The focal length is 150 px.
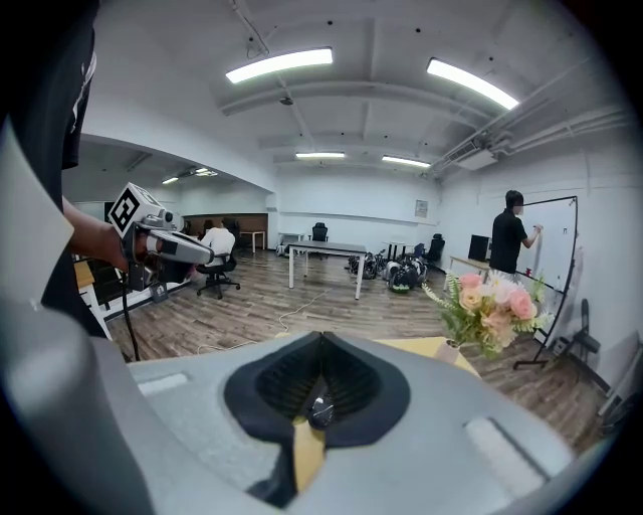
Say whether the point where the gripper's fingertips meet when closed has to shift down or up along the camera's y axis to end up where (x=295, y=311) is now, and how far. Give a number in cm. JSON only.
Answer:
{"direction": "down", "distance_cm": 64.4}

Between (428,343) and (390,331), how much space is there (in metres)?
1.341

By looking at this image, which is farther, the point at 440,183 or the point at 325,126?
the point at 440,183

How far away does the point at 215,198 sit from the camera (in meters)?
5.248

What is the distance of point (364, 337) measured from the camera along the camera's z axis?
146.7 centimetres

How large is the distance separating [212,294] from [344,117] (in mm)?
4225

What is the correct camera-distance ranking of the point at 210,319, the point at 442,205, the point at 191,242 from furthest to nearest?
the point at 442,205 > the point at 210,319 > the point at 191,242

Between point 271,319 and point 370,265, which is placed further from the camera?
point 370,265

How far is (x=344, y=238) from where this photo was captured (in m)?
5.081

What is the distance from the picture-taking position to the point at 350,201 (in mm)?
4789

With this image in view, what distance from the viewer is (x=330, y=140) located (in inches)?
132.67

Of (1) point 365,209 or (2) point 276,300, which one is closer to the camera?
(2) point 276,300

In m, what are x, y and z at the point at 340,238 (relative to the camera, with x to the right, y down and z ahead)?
(0.619, -0.635, 5.101)

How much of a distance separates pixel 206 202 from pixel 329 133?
557.4 centimetres

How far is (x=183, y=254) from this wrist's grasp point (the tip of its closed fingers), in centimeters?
22.2

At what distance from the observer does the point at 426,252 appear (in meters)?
4.706

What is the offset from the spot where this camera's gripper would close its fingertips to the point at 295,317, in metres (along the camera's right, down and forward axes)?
(-0.307, 0.671, 1.646)

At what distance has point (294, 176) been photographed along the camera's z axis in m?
4.877

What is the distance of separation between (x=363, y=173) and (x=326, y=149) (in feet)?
5.004

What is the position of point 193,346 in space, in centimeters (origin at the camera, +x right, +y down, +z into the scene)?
(-118.8, 82.3, 103.1)

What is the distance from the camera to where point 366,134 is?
2932 mm

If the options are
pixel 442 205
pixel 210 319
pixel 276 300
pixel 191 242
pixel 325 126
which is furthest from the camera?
pixel 442 205

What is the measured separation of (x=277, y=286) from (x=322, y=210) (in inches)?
128.40

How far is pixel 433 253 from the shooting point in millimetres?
4310

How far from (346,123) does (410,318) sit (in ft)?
13.247

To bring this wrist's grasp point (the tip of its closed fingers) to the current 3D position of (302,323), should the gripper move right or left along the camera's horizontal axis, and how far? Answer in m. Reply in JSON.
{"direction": "left", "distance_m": 0.210}

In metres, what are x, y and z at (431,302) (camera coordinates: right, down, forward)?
(1.883, 0.768, 2.222)
